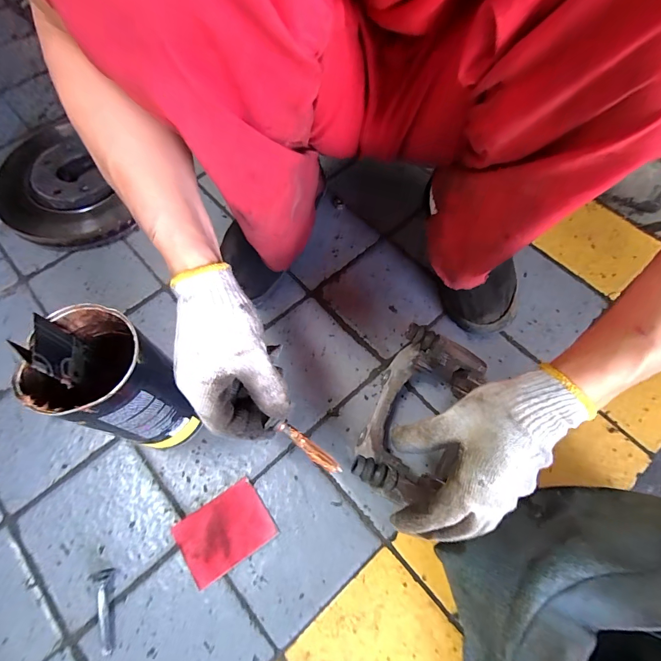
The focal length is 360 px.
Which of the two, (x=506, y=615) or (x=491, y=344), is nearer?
(x=506, y=615)

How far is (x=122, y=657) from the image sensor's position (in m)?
0.344

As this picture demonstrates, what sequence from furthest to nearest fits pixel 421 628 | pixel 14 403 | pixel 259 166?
pixel 14 403 → pixel 421 628 → pixel 259 166

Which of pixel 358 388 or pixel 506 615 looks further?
pixel 358 388

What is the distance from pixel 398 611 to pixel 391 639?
0.087 ft

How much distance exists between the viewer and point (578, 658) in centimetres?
27.3

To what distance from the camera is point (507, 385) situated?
0.998 ft

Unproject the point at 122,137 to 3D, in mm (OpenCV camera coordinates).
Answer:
(-171, -156, 314)

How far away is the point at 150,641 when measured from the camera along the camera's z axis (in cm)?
35.1

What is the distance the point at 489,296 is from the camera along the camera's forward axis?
480 mm

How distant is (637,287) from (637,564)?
245 mm

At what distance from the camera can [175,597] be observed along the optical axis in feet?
1.210

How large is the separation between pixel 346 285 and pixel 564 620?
0.442m

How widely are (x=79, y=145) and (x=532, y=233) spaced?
29.09 inches

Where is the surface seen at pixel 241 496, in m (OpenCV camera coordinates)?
(-0.103, 0.194, 0.406)

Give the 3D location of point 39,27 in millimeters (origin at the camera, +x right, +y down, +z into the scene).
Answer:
(-230, -237, 310)

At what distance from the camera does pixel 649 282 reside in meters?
0.283

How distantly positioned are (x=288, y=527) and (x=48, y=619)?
10.42 inches

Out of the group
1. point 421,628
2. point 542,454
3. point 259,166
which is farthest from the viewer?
point 421,628

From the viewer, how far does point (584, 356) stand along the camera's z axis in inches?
11.16

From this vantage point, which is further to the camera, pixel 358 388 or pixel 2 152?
pixel 2 152

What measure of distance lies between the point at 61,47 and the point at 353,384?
1.369ft

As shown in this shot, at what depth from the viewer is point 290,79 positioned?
25.9 centimetres
